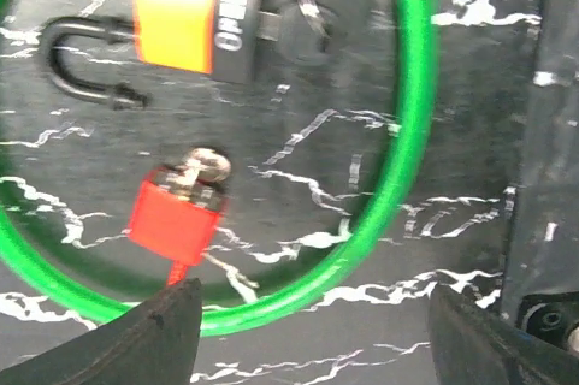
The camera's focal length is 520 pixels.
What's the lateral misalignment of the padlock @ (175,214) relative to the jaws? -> 2.3 in left
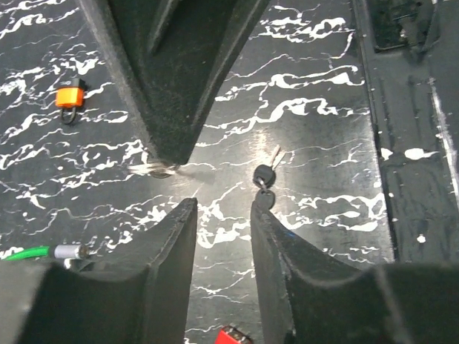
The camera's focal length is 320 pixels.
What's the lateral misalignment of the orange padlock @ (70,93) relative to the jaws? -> 9.6 in left
